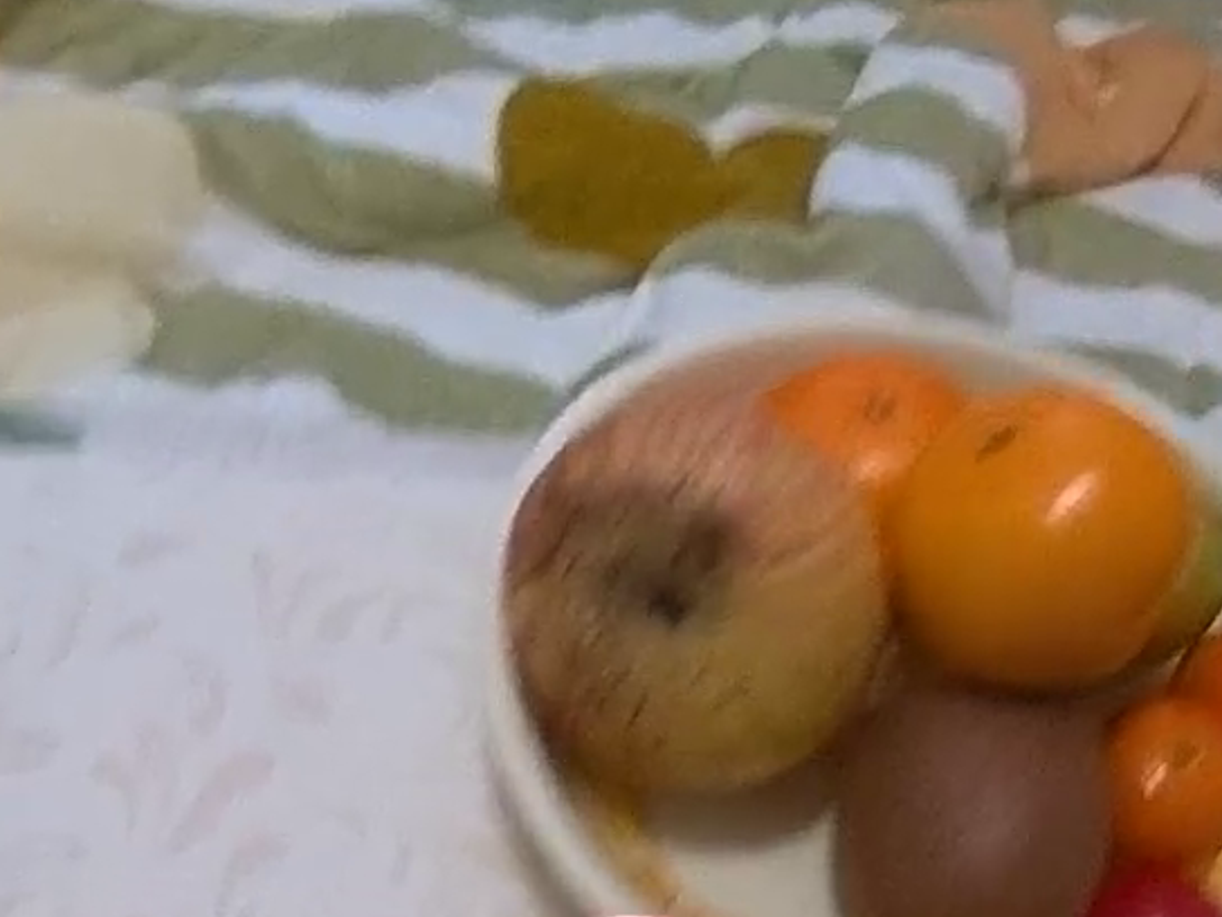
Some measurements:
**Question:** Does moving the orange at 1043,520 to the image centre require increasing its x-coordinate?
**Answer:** no

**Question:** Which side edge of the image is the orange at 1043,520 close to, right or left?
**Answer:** right

